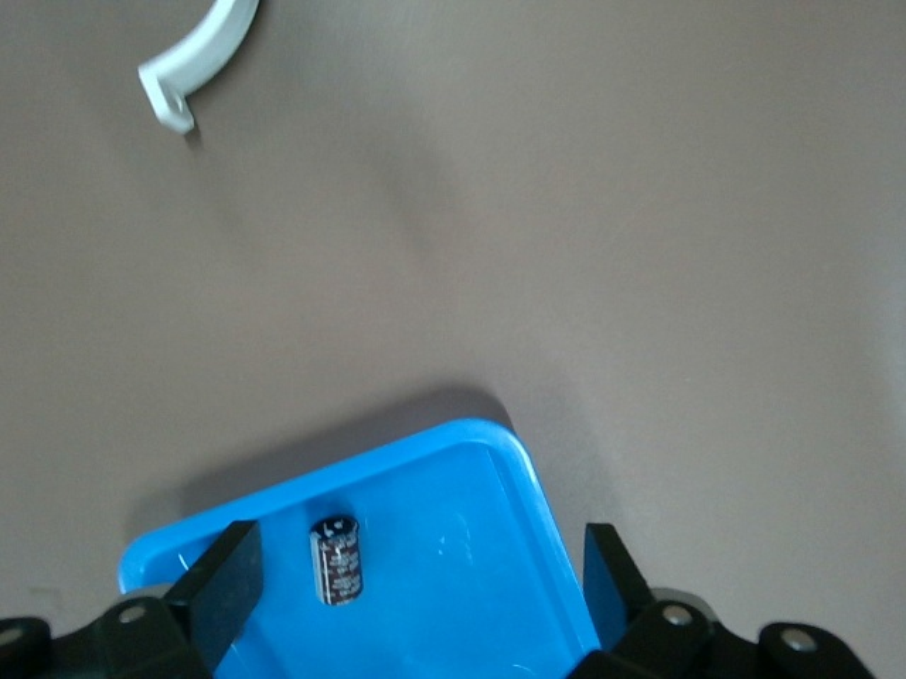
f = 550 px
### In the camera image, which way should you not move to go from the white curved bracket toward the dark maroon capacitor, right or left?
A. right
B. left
B.

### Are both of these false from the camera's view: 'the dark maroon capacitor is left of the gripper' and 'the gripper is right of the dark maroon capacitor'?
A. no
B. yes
A.

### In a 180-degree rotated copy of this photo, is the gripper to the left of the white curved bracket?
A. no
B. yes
B.

